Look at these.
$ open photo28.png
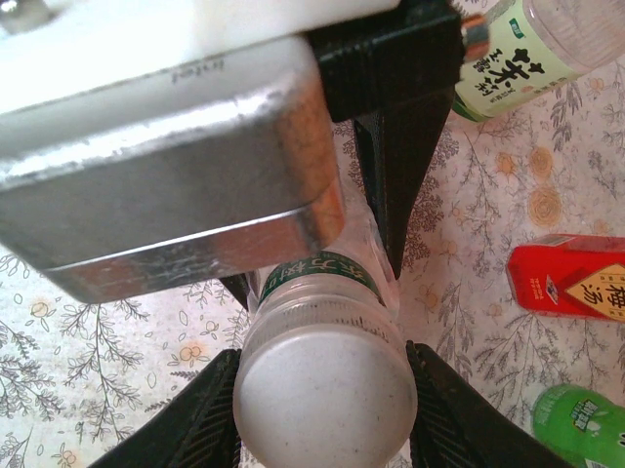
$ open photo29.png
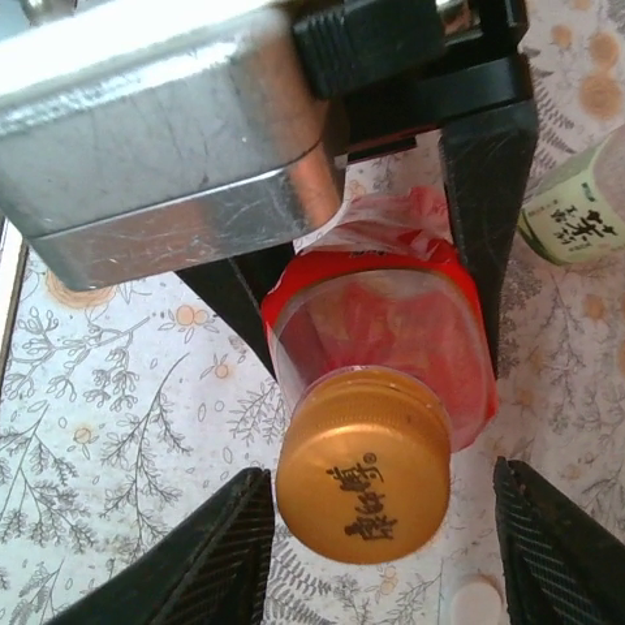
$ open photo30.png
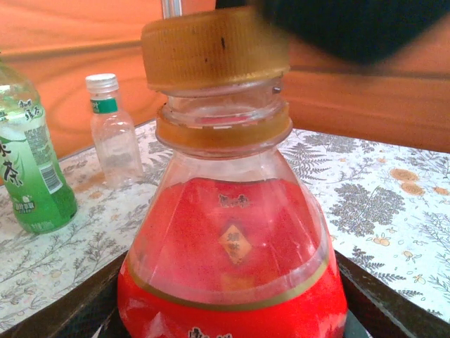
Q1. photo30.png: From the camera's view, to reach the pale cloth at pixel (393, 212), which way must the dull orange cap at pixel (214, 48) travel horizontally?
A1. right

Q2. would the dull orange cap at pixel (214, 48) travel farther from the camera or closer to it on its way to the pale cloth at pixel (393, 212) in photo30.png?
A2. farther

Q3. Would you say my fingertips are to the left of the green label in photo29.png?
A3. yes

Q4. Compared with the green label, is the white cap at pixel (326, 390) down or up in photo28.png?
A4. down

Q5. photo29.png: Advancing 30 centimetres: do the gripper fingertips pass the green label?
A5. yes

